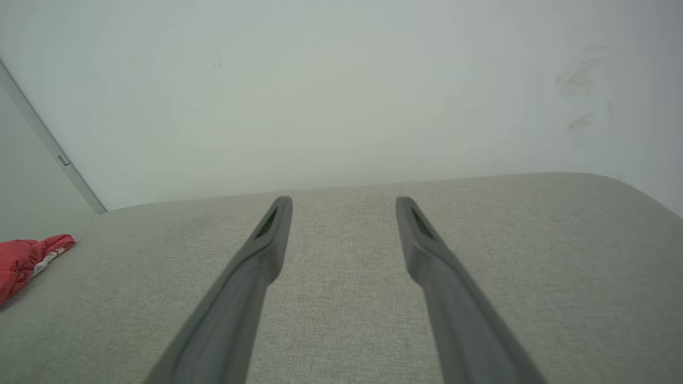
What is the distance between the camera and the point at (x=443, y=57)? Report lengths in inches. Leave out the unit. 19.8
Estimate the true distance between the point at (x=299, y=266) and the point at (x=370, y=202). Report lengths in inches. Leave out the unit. 6.3
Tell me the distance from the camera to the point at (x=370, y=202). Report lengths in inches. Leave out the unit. 16.5
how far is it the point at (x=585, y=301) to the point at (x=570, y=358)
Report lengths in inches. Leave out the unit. 2.4
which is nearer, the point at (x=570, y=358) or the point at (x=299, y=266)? point at (x=570, y=358)
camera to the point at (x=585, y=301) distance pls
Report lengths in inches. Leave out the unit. 8.8
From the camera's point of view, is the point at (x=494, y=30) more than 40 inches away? No.
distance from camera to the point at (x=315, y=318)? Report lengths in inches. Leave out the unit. 10.0
